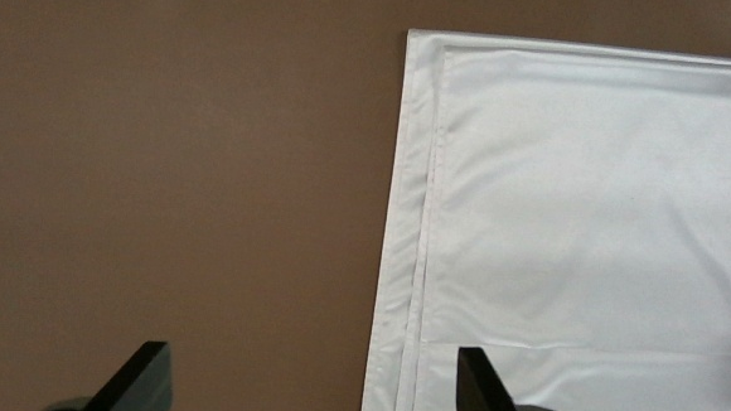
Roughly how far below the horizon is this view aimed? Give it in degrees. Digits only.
85
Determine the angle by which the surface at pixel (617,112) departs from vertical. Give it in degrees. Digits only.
89
